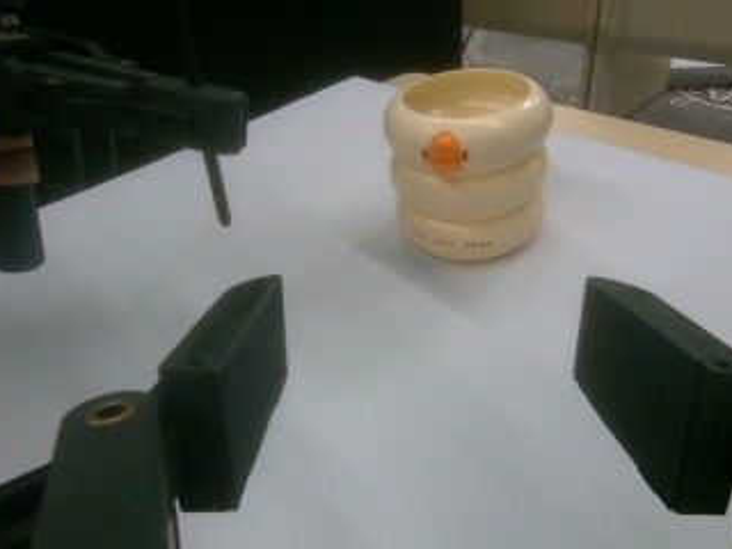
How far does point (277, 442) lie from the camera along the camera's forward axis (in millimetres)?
247

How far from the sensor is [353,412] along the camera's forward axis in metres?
0.254

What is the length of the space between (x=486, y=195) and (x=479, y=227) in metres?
0.023

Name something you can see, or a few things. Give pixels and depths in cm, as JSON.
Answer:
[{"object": "holder", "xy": [467, 165], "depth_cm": 27.5}]

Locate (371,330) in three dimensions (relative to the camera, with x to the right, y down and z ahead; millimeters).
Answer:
(4, 33, 295)

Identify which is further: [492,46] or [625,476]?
[492,46]

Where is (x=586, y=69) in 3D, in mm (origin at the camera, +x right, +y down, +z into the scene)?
(690, -639, 1517)

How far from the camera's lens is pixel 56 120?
190 millimetres

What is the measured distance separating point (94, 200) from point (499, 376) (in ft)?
1.331

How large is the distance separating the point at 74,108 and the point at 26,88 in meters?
0.016

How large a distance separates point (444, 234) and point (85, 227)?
0.315m

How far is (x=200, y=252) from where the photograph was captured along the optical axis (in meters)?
0.383

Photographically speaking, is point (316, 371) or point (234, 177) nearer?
point (316, 371)

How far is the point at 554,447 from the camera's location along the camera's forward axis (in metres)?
0.222

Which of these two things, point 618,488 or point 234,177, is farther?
point 234,177

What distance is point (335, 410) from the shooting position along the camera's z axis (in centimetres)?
25.6

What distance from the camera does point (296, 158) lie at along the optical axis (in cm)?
48.1

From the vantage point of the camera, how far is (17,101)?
0.611ft
